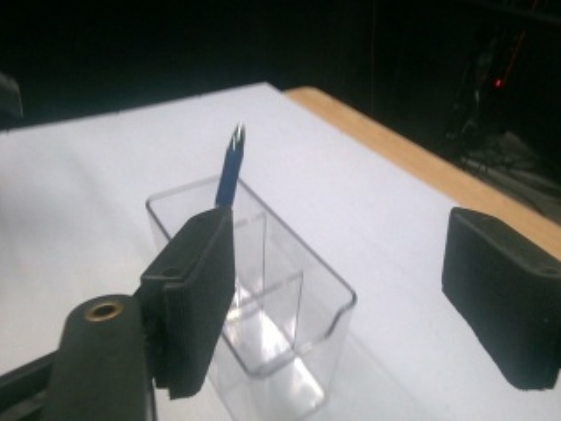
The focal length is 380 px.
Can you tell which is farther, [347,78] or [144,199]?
[347,78]

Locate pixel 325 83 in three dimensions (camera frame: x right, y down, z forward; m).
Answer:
(0.165, -0.462, 1.379)

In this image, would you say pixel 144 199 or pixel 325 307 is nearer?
pixel 325 307

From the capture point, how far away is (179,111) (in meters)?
0.55

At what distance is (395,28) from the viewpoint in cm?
141.6

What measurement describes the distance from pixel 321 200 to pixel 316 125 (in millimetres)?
177

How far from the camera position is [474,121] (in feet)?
5.72

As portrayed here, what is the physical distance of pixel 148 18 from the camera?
0.89 metres

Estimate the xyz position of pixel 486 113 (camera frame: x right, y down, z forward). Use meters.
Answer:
(0.994, -0.469, 1.783)

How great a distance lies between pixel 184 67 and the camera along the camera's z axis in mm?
1014

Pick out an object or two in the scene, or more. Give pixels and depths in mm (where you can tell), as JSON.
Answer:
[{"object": "blue pen", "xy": [228, 172], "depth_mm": 246}, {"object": "clear plastic holder", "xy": [255, 307]}]

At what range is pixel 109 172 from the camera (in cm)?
42.5

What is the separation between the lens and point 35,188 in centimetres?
39.5

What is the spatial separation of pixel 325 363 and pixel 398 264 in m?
0.16

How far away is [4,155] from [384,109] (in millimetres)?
1458

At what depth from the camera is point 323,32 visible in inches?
49.53

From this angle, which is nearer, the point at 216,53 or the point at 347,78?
the point at 216,53

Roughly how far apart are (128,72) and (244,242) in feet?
2.77
